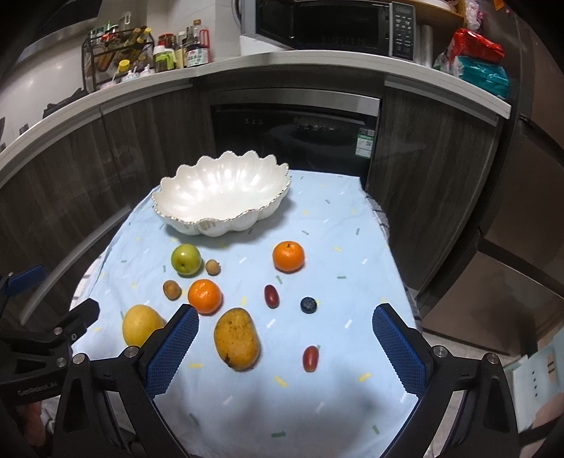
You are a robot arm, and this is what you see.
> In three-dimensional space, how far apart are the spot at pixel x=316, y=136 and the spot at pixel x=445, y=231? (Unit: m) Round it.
Roughly 0.48 m in a straight line.
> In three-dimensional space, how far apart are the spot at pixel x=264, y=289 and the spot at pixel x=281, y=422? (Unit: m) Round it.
Roughly 0.18 m in a straight line.
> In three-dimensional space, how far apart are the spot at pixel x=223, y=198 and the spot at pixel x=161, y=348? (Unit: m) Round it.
Roughly 0.43 m in a straight line.
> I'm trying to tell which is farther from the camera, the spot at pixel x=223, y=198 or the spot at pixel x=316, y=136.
The farther one is the spot at pixel x=316, y=136.
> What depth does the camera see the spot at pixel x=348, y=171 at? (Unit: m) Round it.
I'd say 0.59 m.
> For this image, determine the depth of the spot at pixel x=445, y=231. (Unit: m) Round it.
Maybe 0.53 m.
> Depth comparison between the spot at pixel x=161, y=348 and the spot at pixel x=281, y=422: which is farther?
It's the spot at pixel x=281, y=422.
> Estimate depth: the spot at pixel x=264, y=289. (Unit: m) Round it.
0.30 m.
